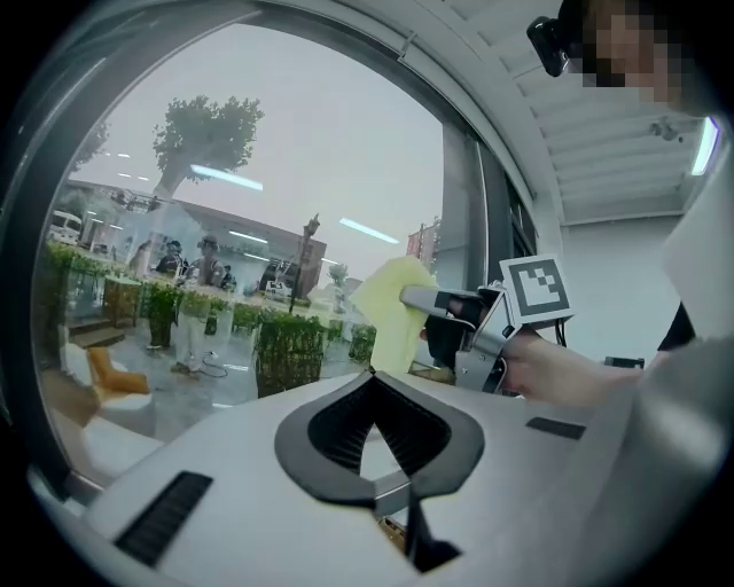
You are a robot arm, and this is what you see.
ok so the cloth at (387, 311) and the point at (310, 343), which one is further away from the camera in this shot The point at (310, 343)
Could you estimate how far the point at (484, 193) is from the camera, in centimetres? 84.3cm
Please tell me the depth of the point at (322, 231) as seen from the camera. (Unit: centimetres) 57.1cm
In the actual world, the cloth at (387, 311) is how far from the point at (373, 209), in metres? 0.578m
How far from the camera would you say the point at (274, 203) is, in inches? 18.7in
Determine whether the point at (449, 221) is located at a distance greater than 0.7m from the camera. Yes
